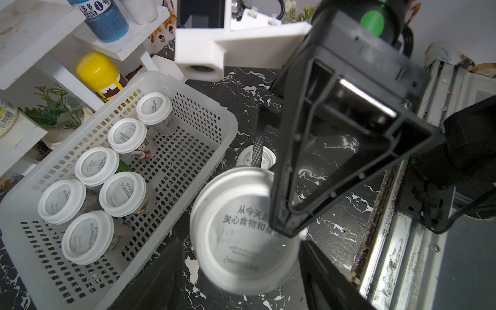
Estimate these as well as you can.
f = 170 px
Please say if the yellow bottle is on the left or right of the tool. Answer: left
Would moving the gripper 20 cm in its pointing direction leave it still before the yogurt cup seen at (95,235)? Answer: no
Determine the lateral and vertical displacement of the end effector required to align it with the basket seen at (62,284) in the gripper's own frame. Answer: left 23.9 cm; down 16.5 cm
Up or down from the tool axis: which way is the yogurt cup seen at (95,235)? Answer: down
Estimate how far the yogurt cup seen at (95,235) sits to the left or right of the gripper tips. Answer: left 22.5 cm
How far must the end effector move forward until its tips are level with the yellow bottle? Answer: ~32.8 cm
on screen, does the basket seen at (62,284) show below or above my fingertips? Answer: below
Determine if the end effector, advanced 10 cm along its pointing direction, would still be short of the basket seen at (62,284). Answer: no
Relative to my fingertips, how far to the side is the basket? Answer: left 23.9 cm
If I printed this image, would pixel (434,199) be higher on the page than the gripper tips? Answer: yes
